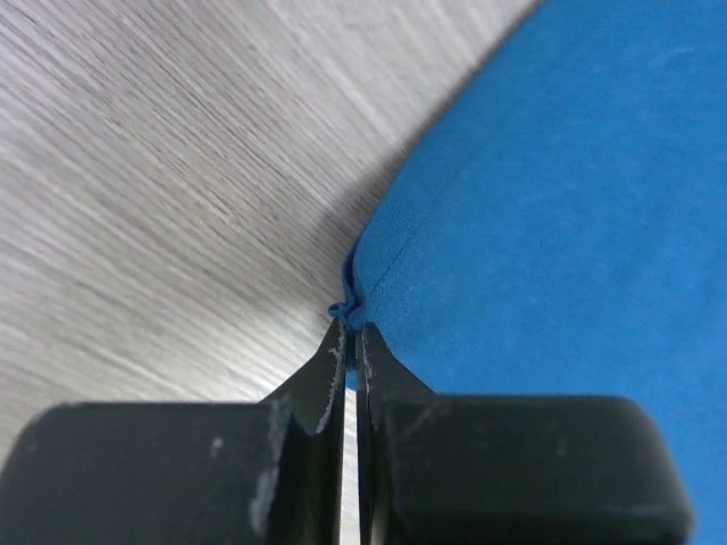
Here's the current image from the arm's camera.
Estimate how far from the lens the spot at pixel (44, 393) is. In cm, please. The depth is 14.1 cm.
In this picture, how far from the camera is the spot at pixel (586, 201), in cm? Around 17.9 cm.
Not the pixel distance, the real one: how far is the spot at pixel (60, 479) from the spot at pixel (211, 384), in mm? I'd say 135 mm.
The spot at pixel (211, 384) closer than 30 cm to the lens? Yes.
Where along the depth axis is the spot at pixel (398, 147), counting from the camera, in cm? 14.7 cm from the camera.
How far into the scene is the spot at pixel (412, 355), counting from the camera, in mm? About 180 mm from the camera.
